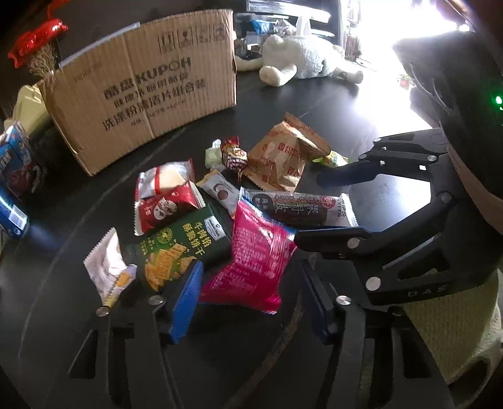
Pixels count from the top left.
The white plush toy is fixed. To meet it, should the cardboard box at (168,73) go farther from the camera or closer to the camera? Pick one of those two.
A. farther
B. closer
A. farther
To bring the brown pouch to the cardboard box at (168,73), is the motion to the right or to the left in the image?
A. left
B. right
A. left
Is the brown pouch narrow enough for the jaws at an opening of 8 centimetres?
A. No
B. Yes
B. Yes
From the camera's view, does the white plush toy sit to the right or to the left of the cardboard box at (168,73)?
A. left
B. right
B. right
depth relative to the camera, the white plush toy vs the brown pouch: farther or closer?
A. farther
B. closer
A. farther
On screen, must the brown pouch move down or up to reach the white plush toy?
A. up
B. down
A. up
